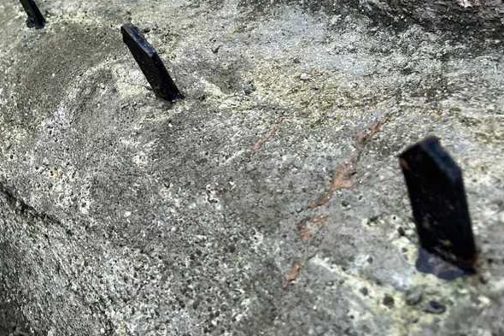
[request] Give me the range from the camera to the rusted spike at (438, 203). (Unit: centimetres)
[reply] 40.8
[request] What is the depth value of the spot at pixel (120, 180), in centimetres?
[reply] 47.8
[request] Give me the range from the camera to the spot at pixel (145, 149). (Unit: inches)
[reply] 18.9
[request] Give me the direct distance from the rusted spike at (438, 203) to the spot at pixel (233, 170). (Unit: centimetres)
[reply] 8.1
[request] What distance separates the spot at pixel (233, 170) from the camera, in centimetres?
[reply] 45.7
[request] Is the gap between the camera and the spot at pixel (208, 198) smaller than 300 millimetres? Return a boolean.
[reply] False
